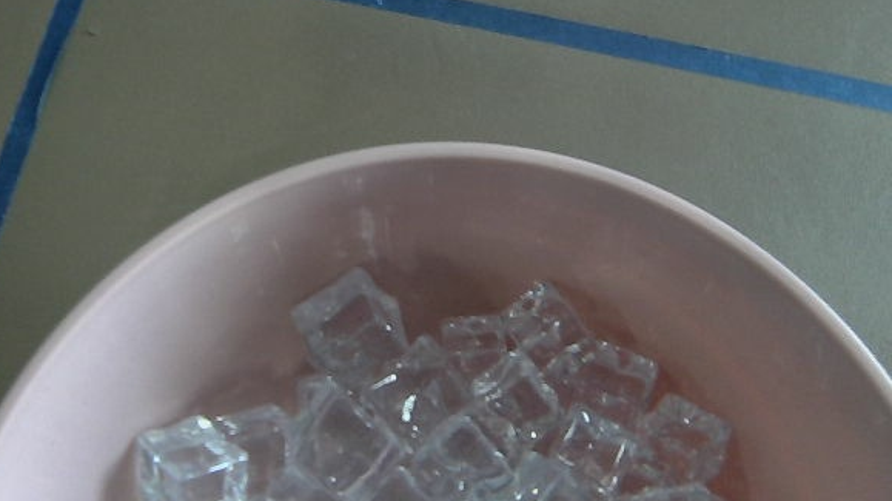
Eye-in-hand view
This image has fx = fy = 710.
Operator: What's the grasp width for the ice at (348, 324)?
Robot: about 2.8 centimetres
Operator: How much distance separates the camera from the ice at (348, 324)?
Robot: about 20.1 centimetres
